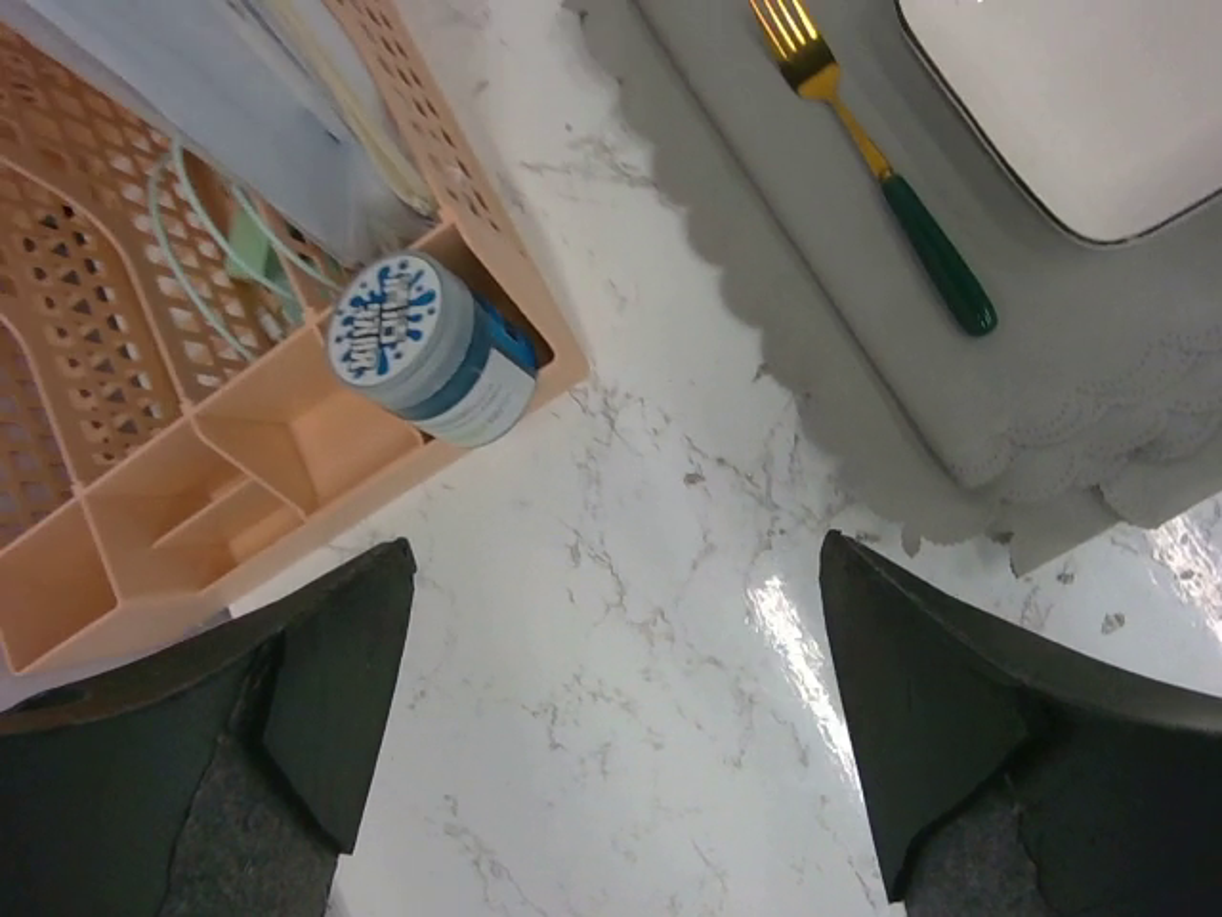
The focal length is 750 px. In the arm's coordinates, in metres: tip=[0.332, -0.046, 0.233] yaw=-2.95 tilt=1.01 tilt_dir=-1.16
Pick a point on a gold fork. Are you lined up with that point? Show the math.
Gold fork: at (799, 46)
Spot straight below the gripper: (771, 540)
Gap right in the image ~ 0.023 m
Gap up in the image ~ 0.228 m
Image right, in the arm's axes = (cos(yaw), sin(yaw)) = (cos(-2.95), sin(-2.95)) = (-0.982, -0.190)
Image up, in the arm's axes = (-sin(yaw), cos(yaw)) = (0.190, -0.982)
Move = gap right * image right + gap up * image up = 0.023 * (-0.982, -0.190) + 0.228 * (0.190, -0.982) = (0.021, -0.228) m
Goal = tip + move = (0.332, -0.046) + (0.021, -0.228) = (0.353, -0.274) m
Distance to move = sqrt(0.021**2 + (-0.228)**2) = 0.229 m
Lined up (within 0.02 m)? 0.229 >= 0.02, so no
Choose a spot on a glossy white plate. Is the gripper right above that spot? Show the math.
Glossy white plate: at (1093, 96)
Spot straight below the gripper: (771, 540)
Gap right in the image ~ 0.139 m
Gap up in the image ~ 0.179 m
Image right, in the arm's axes = (cos(yaw), sin(yaw)) = (cos(-2.95), sin(-2.95)) = (-0.982, -0.190)
Image up, in the arm's axes = (-sin(yaw), cos(yaw)) = (0.190, -0.982)
Move = gap right * image right + gap up * image up = 0.139 * (-0.982, -0.190) + 0.179 * (0.190, -0.982) = (-0.102, -0.202) m
Goal = tip + move = (0.332, -0.046) + (-0.102, -0.202) = (0.230, -0.248) m
Distance to move = sqrt((-0.102)**2 + (-0.202)**2) = 0.226 m
Lined up (within 0.02 m)? 0.226 >= 0.02, so no
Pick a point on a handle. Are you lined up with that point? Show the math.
Handle: at (965, 297)
Spot straight below the gripper: (771, 540)
Gap right in the image ~ 0.087 m
Gap up in the image ~ 0.103 m
Image right, in the arm's axes = (cos(yaw), sin(yaw)) = (cos(-2.95), sin(-2.95)) = (-0.982, -0.190)
Image up, in the arm's axes = (-sin(yaw), cos(yaw)) = (0.190, -0.982)
Move = gap right * image right + gap up * image up = 0.087 * (-0.982, -0.190) + 0.103 * (0.190, -0.982) = (-0.066, -0.118) m
Goal = tip + move = (0.332, -0.046) + (-0.066, -0.118) = (0.266, -0.164) m
Distance to move = sqrt((-0.066)**2 + (-0.118)**2) = 0.135 m
Lined up (within 0.02 m)? 0.135 >= 0.02, so no
